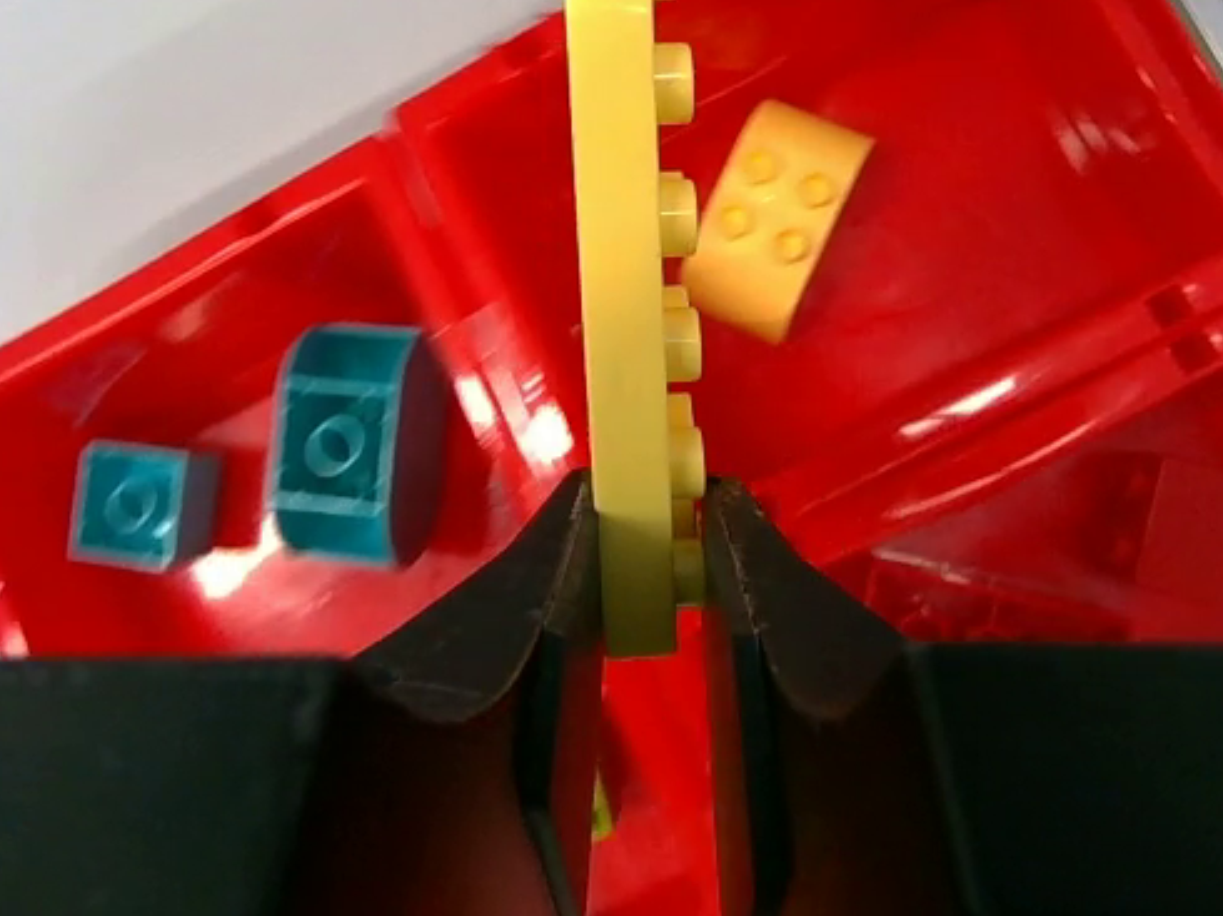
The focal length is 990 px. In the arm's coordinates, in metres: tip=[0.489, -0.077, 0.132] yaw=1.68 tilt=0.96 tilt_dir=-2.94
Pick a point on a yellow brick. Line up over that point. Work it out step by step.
Yellow brick: pixel (777, 218)
Spot straight below the gripper: (653, 495)
Error right in the image: about 0.017 m
Error up in the image: about 0.067 m
Image right, in the arm's axes = (cos(yaw), sin(yaw)) = (cos(1.68), sin(1.68)) = (-0.109, 0.994)
Image up, in the arm's axes = (-sin(yaw), cos(yaw)) = (-0.994, -0.109)
Move = error right * image right + error up * image up = 0.017 * (-0.109, 0.994) + 0.067 * (-0.994, -0.109) = (-0.068, 0.010) m
New position = tip + move = (0.489, -0.077) + (-0.068, 0.010) = (0.421, -0.067) m
Length of the move = sqrt((-0.068)^2 + 0.010^2) = 0.069 m
Already lined up (within 0.02 m)? 0.069 >= 0.02, so no
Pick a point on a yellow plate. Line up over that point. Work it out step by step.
Yellow plate: pixel (612, 138)
Spot straight below the gripper: (653, 495)
Error right in the image: about 0.003 m
Error up in the image: about 0.042 m
Image right, in the arm's axes = (cos(yaw), sin(yaw)) = (cos(1.68), sin(1.68)) = (-0.109, 0.994)
Image up, in the arm's axes = (-sin(yaw), cos(yaw)) = (-0.994, -0.109)
Move = error right * image right + error up * image up = 0.003 * (-0.109, 0.994) + 0.042 * (-0.994, -0.109) = (-0.042, -0.002) m
New position = tip + move = (0.489, -0.077) + (-0.042, -0.002) = (0.447, -0.079) m
Length of the move = sqrt((-0.042)^2 + (-0.002)^2) = 0.042 m
Already lined up (within 0.02 m)? 0.042 >= 0.02, so no
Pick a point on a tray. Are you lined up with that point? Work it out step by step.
Tray: pixel (1037, 11)
Spot straight below the gripper: (653, 495)
Error right in the image: about 0.085 m
Error up in the image: about 0.120 m
Image right, in the arm's axes = (cos(yaw), sin(yaw)) = (cos(1.68), sin(1.68)) = (-0.109, 0.994)
Image up, in the arm's axes = (-sin(yaw), cos(yaw)) = (-0.994, -0.109)
Move = error right * image right + error up * image up = 0.085 * (-0.109, 0.994) + 0.120 * (-0.994, -0.109) = (-0.129, 0.071) m
New position = tip + move = (0.489, -0.077) + (-0.129, 0.071) = (0.360, -0.006) m
Length of the move = sqrt((-0.129)^2 + 0.071^2) = 0.147 m
Lined up (within 0.02 m)? 0.147 >= 0.02, so no
